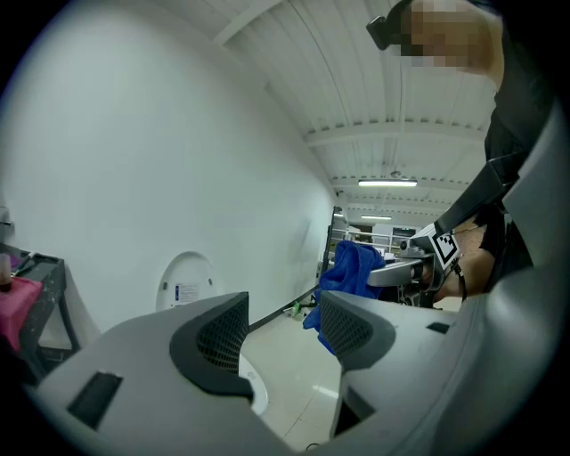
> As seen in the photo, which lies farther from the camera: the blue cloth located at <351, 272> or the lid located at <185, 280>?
That's the lid.
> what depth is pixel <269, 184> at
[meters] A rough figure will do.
I'd say 1.46 meters.
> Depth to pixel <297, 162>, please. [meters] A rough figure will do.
It's 1.92 meters away.
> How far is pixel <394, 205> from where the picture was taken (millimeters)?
Pixel <394, 205> sits about 3535 millimeters away.
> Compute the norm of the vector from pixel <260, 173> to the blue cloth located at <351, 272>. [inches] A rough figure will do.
roughly 54 inches
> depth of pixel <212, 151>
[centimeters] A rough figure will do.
Around 88 centimeters.
